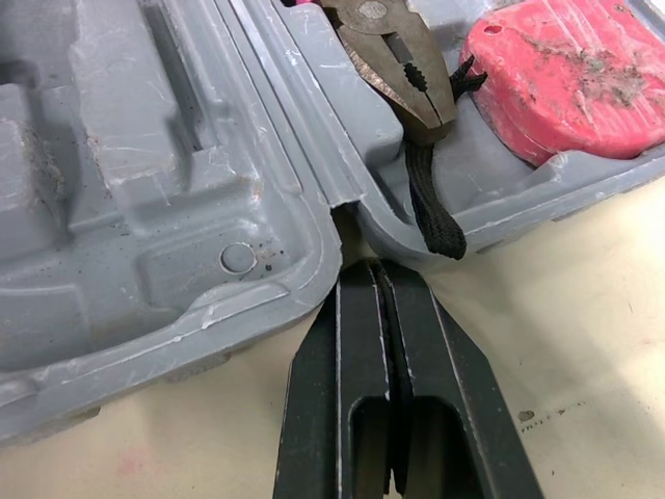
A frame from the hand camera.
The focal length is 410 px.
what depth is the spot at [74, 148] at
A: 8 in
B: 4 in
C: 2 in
B
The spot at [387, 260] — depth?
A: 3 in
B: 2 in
A
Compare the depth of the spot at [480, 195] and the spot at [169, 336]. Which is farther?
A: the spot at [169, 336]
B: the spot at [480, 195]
B
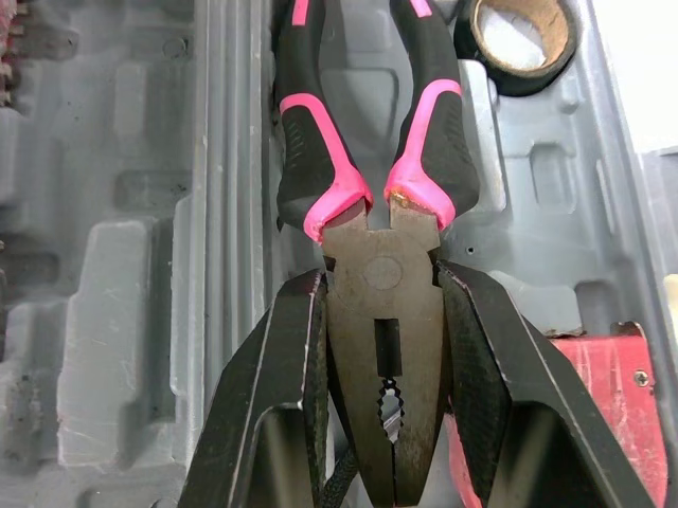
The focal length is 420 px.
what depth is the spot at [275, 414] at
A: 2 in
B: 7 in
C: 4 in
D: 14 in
A
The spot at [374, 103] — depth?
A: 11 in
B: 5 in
B
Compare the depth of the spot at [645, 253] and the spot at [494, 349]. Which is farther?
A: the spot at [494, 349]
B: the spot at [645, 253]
B
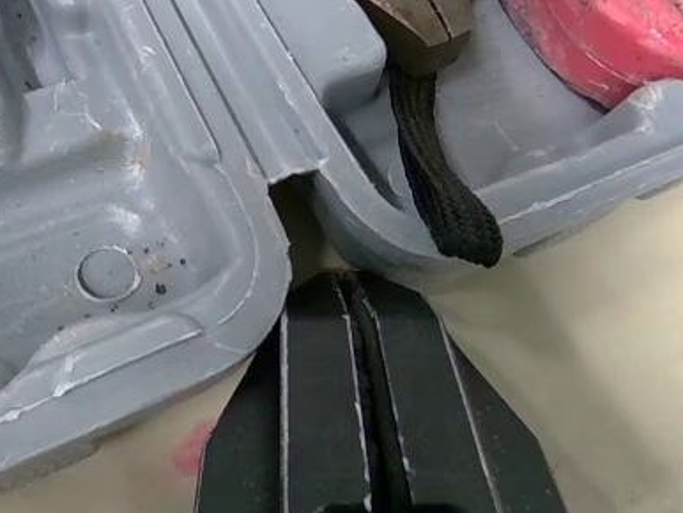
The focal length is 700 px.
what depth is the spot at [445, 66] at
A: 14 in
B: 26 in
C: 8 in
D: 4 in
D
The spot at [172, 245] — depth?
4 in.
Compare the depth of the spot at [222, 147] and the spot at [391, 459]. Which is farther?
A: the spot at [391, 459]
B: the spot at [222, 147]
B
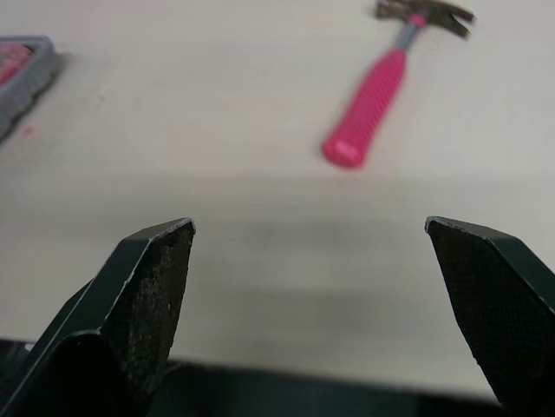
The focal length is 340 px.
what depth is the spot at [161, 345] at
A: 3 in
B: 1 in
A
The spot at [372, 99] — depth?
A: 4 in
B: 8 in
B
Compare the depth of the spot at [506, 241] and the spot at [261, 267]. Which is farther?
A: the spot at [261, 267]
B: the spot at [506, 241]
A
